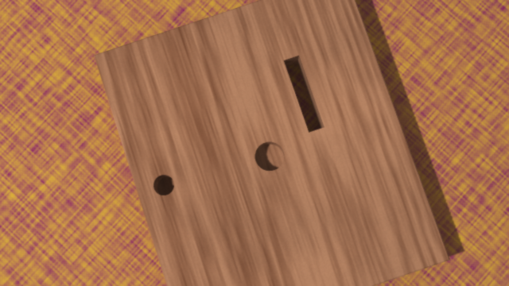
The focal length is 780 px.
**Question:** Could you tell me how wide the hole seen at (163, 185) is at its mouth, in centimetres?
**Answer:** 0.9 cm

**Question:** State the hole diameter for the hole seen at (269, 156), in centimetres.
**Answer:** 1.3 cm

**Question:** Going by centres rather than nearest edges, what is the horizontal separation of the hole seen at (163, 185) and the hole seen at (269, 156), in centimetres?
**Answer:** 4.7 cm

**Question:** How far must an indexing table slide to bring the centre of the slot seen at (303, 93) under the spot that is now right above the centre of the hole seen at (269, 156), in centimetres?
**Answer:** 3.1 cm

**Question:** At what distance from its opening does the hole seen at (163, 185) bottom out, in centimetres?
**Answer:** 1.2 cm

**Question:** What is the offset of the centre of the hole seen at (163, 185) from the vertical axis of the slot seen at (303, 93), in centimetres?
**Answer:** 7.3 cm

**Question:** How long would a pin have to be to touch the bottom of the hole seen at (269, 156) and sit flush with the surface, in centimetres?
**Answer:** 0.9 cm

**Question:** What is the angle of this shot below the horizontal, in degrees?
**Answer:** 83°

